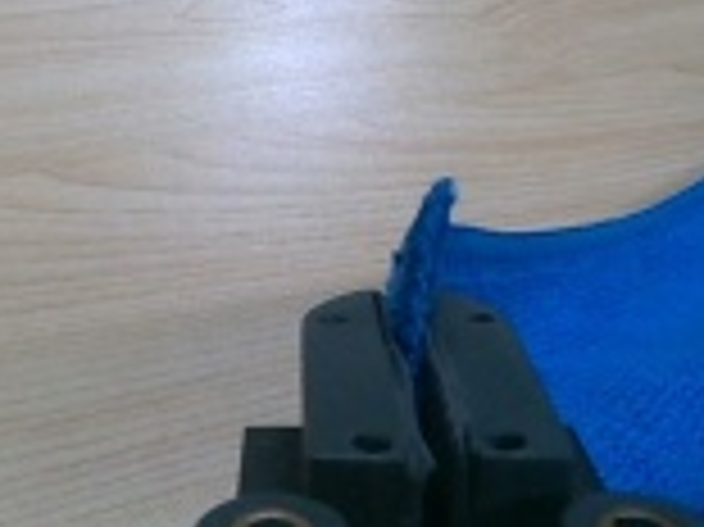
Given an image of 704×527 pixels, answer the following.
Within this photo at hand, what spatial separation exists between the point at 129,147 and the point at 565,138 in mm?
121

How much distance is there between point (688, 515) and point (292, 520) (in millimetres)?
29

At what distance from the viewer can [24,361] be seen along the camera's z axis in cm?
18.5

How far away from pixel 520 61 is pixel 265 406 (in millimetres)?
153

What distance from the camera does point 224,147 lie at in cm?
24.0

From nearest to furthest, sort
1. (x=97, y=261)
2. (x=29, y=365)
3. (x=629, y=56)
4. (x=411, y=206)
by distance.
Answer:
(x=29, y=365)
(x=97, y=261)
(x=411, y=206)
(x=629, y=56)

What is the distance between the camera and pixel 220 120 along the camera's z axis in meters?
0.247

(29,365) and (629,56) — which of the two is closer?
(29,365)

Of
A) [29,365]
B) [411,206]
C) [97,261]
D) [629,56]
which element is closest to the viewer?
[29,365]

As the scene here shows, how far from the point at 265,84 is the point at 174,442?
0.113 metres

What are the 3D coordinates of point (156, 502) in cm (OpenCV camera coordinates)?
(-3.5, 4.3, 17.3)

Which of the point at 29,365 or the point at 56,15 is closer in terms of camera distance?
the point at 29,365

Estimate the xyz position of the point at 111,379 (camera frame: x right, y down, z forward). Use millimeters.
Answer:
(-47, 22, 187)

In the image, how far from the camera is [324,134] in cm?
25.4

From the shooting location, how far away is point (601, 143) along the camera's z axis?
28.2cm

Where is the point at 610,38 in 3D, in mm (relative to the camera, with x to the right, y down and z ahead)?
(81, -71, 322)

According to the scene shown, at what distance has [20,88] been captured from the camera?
0.236 metres

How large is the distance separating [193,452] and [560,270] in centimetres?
9.1

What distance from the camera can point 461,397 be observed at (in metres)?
0.089

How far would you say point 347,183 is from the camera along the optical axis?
243 mm

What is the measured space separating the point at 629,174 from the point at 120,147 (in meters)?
0.137

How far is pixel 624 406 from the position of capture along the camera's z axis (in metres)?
0.183
